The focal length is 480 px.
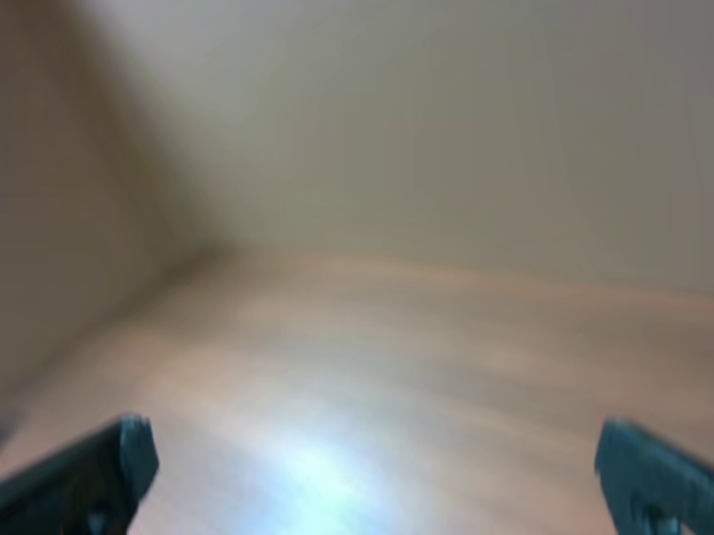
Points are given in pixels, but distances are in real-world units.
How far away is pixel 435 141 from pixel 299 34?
0.745 ft

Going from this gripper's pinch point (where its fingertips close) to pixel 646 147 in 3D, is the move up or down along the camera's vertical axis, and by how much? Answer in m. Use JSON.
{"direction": "up", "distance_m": 0.154}

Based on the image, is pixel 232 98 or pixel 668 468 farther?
pixel 232 98

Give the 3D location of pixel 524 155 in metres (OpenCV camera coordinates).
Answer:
(0.193, -0.130, 0.548)

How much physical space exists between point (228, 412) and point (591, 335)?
0.452 meters

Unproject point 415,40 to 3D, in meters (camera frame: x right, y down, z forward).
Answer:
(0.067, -0.257, 0.542)

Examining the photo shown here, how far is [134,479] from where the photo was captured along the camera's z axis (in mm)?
90

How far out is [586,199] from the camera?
53.5cm

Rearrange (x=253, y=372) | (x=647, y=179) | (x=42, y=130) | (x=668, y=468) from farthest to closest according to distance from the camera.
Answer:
(x=42, y=130), (x=253, y=372), (x=647, y=179), (x=668, y=468)

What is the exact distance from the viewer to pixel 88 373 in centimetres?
82.2

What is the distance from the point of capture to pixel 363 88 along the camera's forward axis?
0.624 metres

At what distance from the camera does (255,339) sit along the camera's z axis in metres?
0.750

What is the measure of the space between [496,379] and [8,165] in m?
0.850

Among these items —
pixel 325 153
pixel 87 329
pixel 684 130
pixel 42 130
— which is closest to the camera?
pixel 684 130

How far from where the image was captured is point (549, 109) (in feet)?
1.636

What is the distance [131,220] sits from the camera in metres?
0.994

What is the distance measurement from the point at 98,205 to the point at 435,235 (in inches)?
25.96

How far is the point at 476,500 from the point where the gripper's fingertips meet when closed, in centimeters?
38.0

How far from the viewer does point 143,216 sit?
1.012 m

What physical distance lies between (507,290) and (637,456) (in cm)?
58.8

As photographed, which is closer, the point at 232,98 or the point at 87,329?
the point at 232,98

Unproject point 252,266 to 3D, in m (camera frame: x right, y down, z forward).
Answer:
(-0.208, -0.002, 0.973)

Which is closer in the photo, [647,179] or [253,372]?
[647,179]

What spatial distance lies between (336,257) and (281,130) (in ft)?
0.811

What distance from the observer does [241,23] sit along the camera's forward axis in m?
0.675

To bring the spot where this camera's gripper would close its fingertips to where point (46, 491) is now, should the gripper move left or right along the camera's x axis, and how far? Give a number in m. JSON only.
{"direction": "left", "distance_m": 0.046}

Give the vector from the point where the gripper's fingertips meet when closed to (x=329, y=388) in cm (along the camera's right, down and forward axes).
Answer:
(-3.7, 11.6, 50.6)
